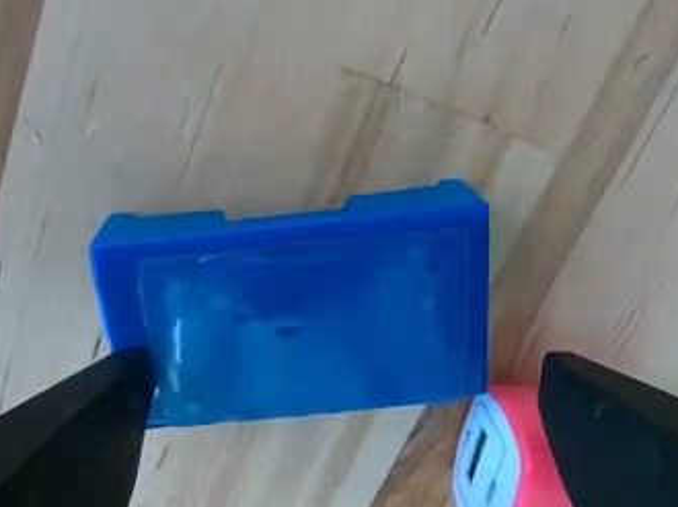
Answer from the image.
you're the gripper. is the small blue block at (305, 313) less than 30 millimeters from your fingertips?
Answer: Yes.
